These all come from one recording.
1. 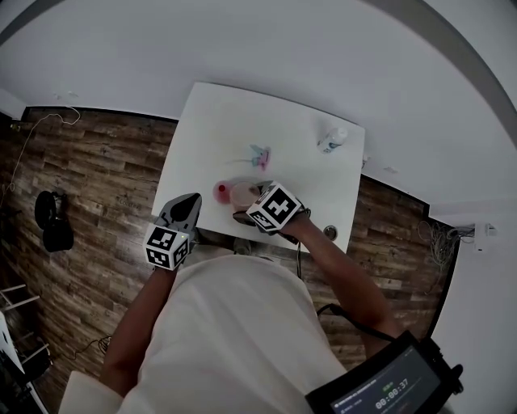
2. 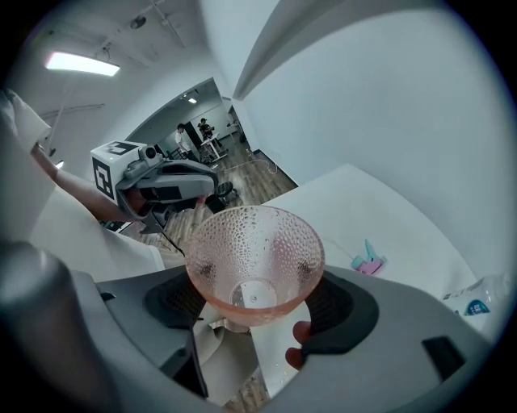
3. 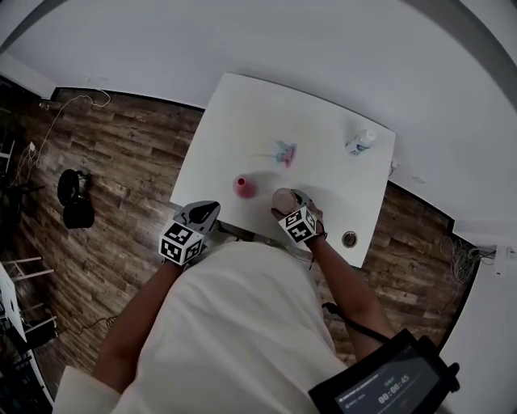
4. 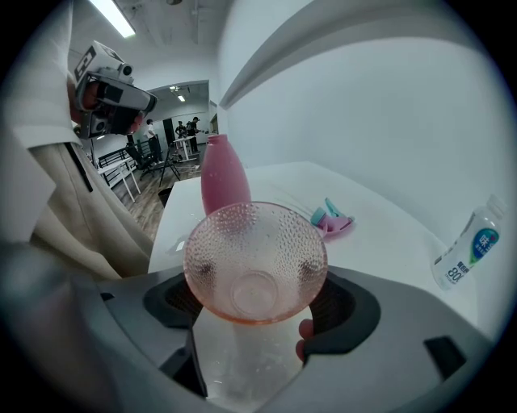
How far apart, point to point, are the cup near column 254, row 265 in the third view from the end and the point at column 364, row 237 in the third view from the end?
0.34 meters
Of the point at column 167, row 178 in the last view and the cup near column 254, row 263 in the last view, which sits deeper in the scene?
the point at column 167, row 178 in the last view
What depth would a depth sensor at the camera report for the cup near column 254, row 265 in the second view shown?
0.10 meters
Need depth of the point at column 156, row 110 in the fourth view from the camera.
3.32 meters
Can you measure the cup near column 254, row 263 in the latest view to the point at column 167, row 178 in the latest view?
3.37 meters
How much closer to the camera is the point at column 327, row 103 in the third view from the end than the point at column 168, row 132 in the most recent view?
3.46 meters
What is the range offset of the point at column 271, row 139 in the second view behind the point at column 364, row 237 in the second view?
1.46 meters
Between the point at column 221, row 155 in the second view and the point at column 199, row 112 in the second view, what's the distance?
2.14 meters
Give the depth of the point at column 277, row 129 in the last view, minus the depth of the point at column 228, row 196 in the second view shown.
-1.33 meters
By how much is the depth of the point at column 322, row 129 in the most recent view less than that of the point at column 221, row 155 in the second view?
3.82 meters
